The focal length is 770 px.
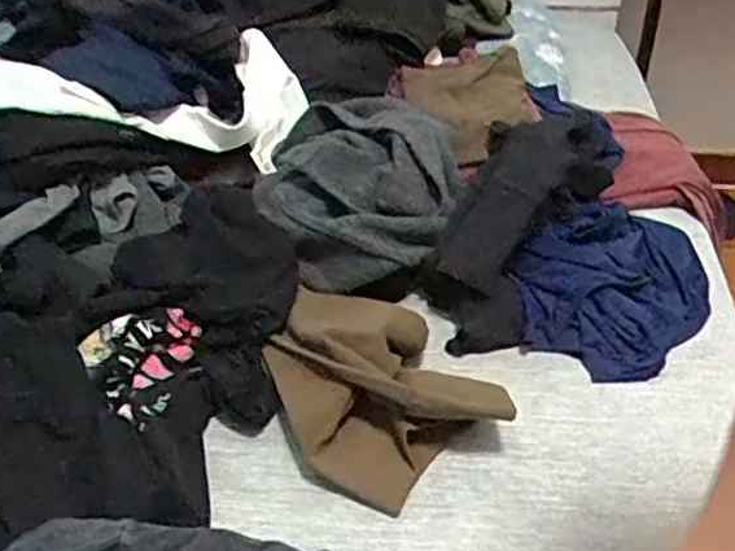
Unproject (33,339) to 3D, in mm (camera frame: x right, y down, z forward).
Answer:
(-327, 62, 766)

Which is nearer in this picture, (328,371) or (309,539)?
(309,539)

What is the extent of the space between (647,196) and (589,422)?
14.44 inches

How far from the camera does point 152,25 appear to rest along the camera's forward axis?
1034 millimetres

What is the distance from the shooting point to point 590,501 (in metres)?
0.646

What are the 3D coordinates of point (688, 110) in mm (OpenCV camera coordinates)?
(684, -350, 1619)

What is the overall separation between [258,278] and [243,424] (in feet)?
0.500

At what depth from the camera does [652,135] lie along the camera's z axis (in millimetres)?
1056

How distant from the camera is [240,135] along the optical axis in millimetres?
1016

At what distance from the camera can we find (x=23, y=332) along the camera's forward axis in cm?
77.1

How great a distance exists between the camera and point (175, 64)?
100.7 centimetres

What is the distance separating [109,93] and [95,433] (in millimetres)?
451

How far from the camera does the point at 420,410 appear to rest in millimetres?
676

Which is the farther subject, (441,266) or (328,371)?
(441,266)

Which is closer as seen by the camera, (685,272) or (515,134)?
(685,272)

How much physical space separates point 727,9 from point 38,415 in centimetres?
148.3

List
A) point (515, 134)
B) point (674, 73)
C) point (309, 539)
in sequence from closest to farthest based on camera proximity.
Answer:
point (309, 539) < point (515, 134) < point (674, 73)

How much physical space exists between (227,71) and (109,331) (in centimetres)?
43.5

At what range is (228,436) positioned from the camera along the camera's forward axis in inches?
28.24

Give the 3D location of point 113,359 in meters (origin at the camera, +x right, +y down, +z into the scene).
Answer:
(-0.245, 0.081, 0.751)

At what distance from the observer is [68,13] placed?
1.150m

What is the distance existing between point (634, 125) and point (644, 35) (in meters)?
0.538

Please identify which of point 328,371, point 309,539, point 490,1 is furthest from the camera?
point 490,1
